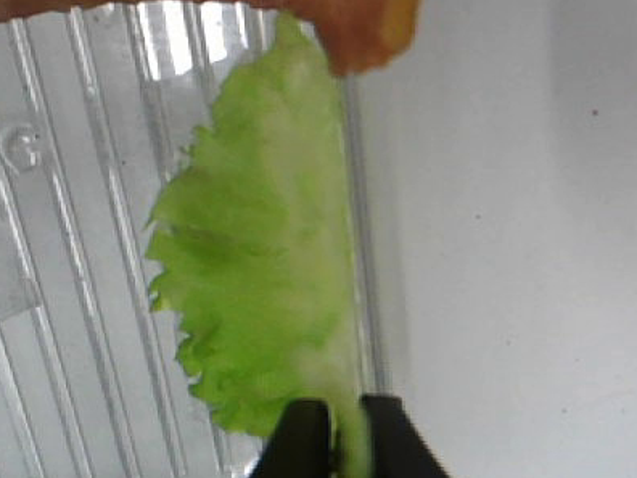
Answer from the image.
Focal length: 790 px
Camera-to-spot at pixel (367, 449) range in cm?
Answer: about 9.9 centimetres
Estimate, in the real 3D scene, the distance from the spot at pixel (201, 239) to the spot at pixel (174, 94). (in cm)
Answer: about 2.9 centimetres
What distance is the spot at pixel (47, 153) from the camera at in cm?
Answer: about 16.2 centimetres
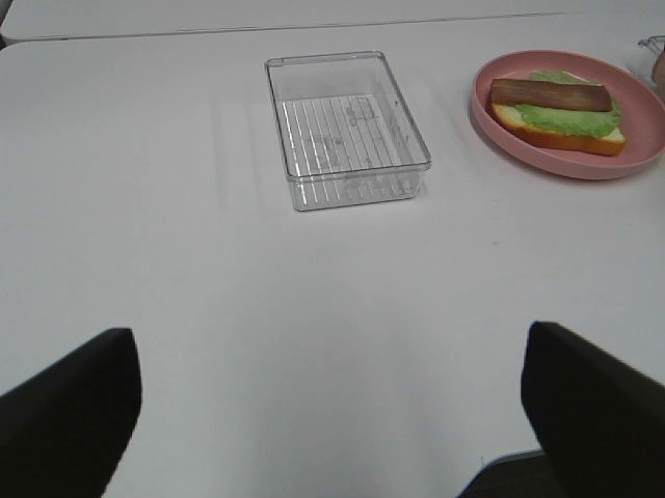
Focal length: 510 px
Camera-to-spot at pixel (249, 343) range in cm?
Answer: about 39.3 centimetres
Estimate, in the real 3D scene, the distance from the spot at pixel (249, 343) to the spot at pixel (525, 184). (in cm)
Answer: about 31.8 centimetres
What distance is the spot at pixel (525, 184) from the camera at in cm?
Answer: about 52.1 centimetres
